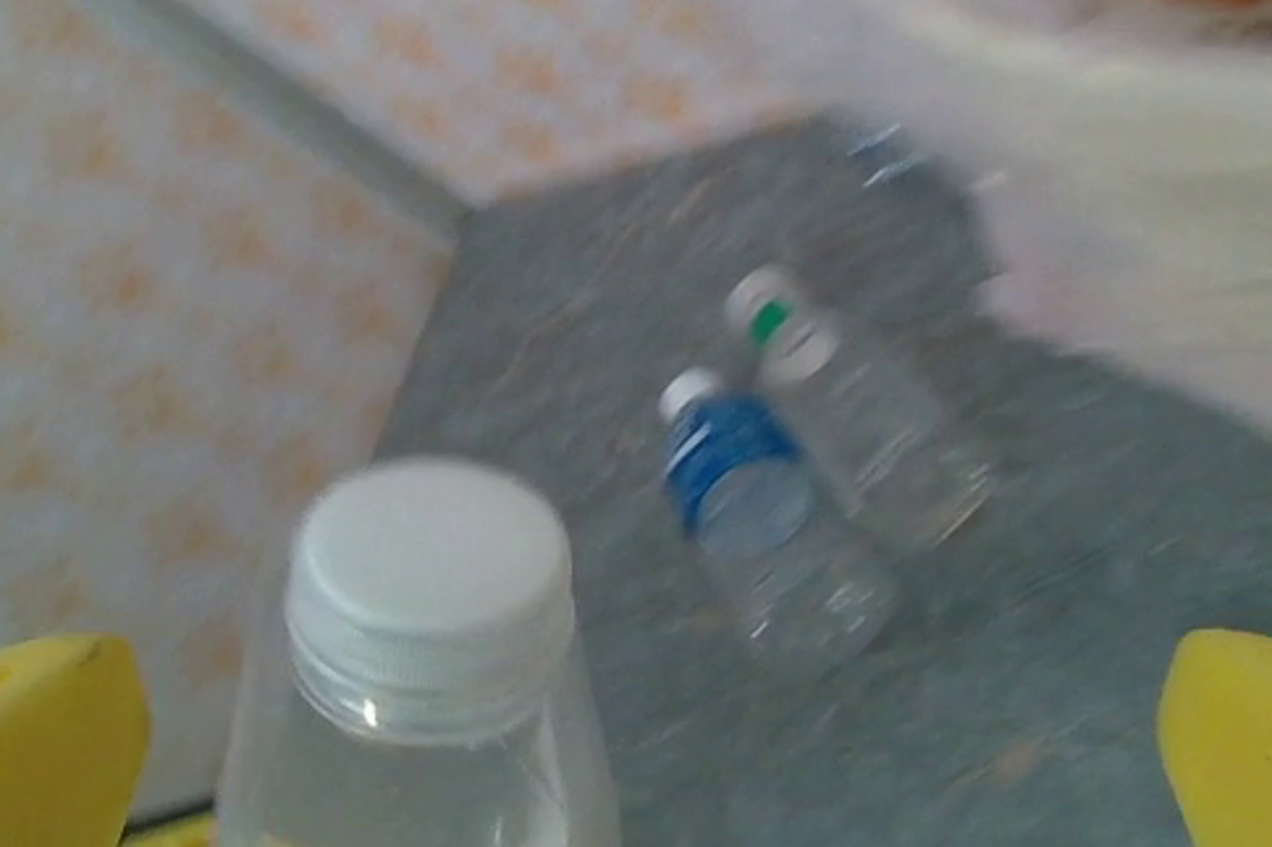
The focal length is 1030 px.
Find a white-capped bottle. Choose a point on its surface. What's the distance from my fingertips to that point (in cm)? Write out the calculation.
Where the fingertips would meet: pixel (652, 678), depth: about 9.3 cm
White-capped bottle: pixel (879, 433), depth: about 41.6 cm
Forward = object depth - fingertip depth = 41.6 - 9.3 = 32.3 cm
Right of the fingertips: about 9.4 cm
Down from the fingertips: about 2.2 cm
Distance = sqrt(forward^2 + right^2 + down^2) = sqrt(32.3^2 + 9.4^2 + 2.2^2) = 33.7 cm
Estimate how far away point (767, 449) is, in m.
0.452
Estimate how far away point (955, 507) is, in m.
0.429
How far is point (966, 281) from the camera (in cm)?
48.9
